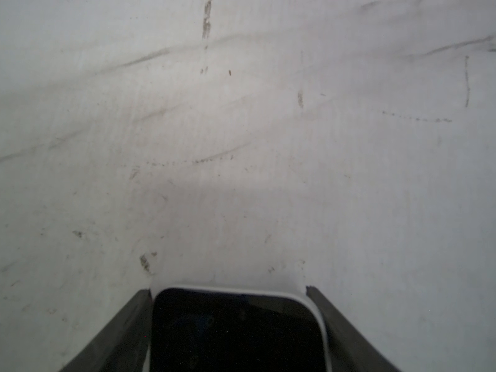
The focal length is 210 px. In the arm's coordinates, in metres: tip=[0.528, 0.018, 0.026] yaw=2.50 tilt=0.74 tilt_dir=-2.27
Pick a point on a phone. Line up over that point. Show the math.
Phone: pixel (237, 332)
Where the gripper would land: (226, 300)
Gap right in the image ≈ 0.006 m
Gap up in the image ≈ -0.011 m
Image right, in the arm's axes = (cos(yaw), sin(yaw)) = (cos(2.50), sin(2.50)) = (-0.801, 0.598)
Image up, in the arm's axes = (-sin(yaw), cos(yaw)) = (-0.598, -0.801)
Move = gap right × image right + gap up × image up = 0.006 × (-0.801, 0.598) + (-0.011) × (-0.598, -0.801) = (0.002, 0.012) m
New position = tip + move = (0.528, 0.018) + (0.002, 0.012) = (0.530, 0.030) m
Length of the move = √(0.002² + 0.012²) = 0.012 m
Lined up to begin with (within 0.02 m)? 0.012 < 0.02, so yes
